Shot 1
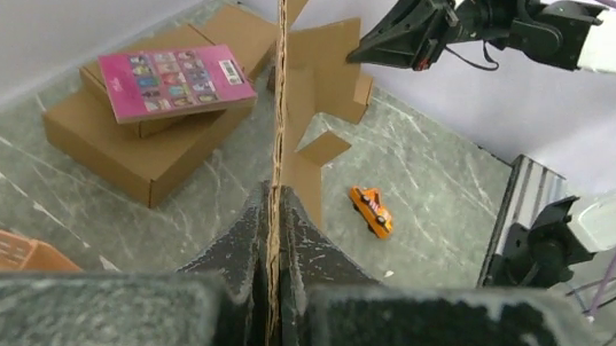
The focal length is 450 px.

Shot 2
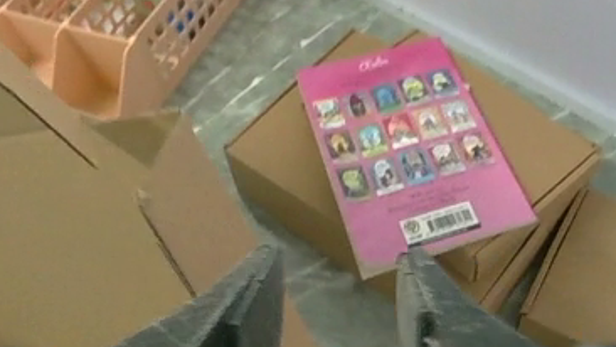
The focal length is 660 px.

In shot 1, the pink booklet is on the left.
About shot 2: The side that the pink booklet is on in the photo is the right.
